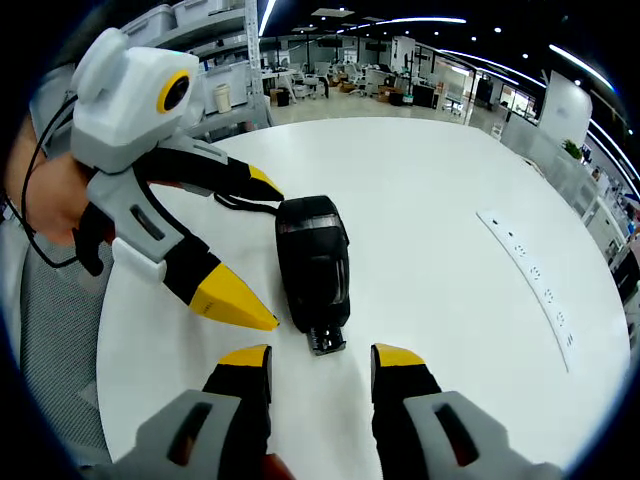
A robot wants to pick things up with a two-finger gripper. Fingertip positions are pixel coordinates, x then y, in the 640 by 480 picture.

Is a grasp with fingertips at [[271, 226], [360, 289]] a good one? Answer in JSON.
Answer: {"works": true}

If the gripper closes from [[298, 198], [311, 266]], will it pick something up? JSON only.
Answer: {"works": false, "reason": "finger_hits_object"}

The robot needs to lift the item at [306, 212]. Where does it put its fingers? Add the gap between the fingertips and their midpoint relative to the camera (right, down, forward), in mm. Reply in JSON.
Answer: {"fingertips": [[264, 267], [361, 257]], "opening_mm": 69, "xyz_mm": [-8, 11, 147]}

